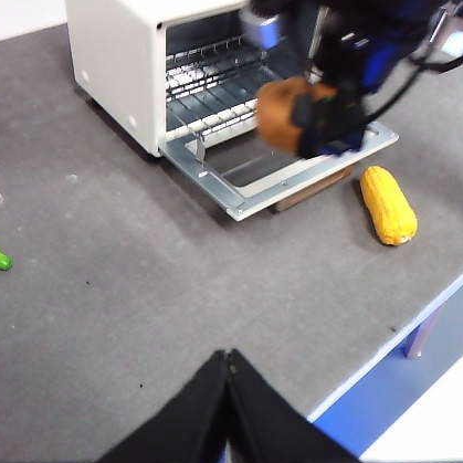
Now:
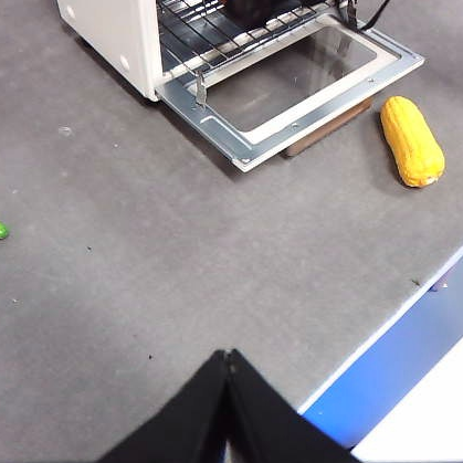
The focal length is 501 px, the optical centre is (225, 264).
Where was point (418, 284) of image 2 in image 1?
[394, 331]
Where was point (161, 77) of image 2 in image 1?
[165, 136]
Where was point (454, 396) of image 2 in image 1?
[429, 434]
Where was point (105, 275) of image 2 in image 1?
[102, 308]
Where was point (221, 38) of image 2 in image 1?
[221, 107]
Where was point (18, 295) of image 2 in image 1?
[16, 322]
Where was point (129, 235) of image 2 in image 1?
[127, 273]
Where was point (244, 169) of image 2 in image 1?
[237, 218]
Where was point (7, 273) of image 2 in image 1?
[7, 301]
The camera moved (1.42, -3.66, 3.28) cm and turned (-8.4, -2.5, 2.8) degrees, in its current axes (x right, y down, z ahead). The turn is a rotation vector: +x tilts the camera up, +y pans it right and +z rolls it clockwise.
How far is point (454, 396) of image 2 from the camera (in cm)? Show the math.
Match in image 1: (429, 434)
Lens distortion: small
With the camera's turn undone = (429, 434) rotated by (8.4, 2.5, -2.8) degrees = (453, 347)
Shift in y = 347 - 396 = -49 px
Pixels from centre = 347 - 264 = 83 px
Depth = (focal length * move down - pixels from centre * move ahead) / shift = (501 * (-3.66) - 83 * 3.28) / (-49) = (-1833.66 - 272.24) / (-49) = -2105.9 / (-49) = 43.0 cm
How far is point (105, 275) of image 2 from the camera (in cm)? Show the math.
Match in image 1: (102, 308)
Lens distortion: small
With the camera's turn undone = (102, 308) rotated by (8.4, 2.5, -2.8) degrees = (126, 240)
Shift in y = 240 - 275 = -35 px
Pixels from centre = 240 - 264 = -24 px
Depth = (focal length * move down - pixels from centre * move ahead) / shift = (501 * (-3.66) - (-24) * 3.28) / (-35) = (-1833.66 - (-78.72)) / (-35) = -1754.94 / (-35) = 50.1 cm
